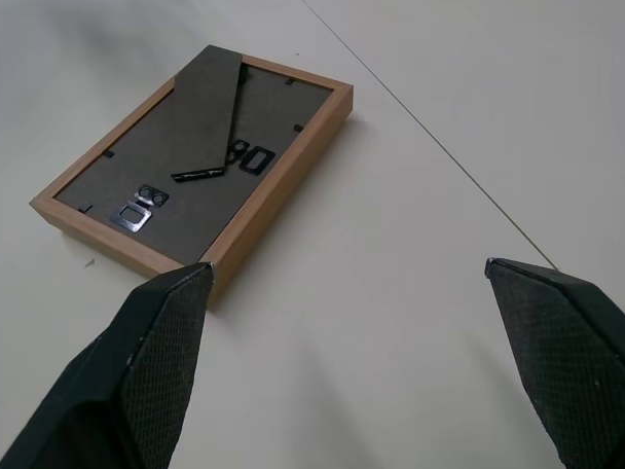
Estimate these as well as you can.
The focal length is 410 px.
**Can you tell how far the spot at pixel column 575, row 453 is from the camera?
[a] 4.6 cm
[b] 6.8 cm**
[b]

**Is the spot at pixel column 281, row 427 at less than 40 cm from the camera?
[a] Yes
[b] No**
[a]

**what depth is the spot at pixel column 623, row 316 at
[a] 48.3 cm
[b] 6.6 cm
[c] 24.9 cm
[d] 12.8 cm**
[b]

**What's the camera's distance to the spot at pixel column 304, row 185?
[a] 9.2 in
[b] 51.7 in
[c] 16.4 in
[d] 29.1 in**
[a]

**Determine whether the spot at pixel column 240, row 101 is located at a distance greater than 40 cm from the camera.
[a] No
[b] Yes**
[a]

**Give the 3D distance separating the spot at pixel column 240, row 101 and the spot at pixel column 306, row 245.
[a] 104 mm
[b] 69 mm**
[a]

